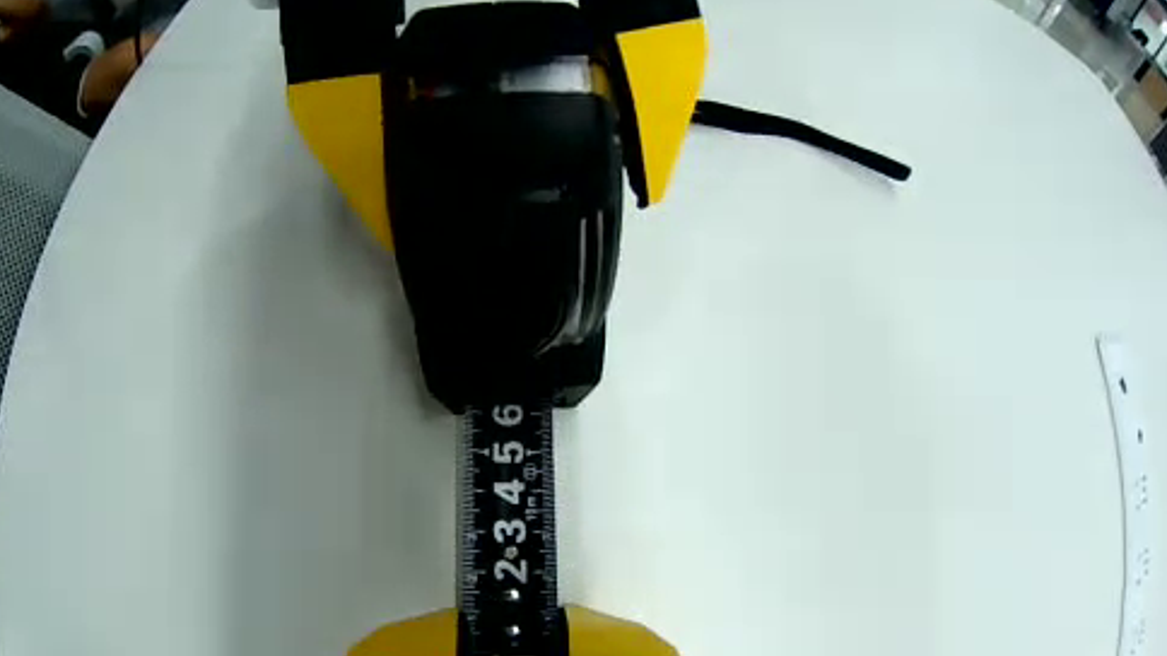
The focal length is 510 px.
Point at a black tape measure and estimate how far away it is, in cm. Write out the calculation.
Location: (507, 572)
Edges: (461, 535), (555, 532)
Size in pixels = sqrt((555 - 461)^2 + (535 - 532)^2) = 94 px
Physical size: about 2.3 cm
Distance = focal length * physical size / size in pixels = 510 * 2.3 / 94 = 12.5 cm
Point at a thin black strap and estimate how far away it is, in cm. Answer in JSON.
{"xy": [712, 114], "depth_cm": 17.2}
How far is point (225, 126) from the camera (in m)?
0.20
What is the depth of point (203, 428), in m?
0.15
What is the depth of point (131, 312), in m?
0.17
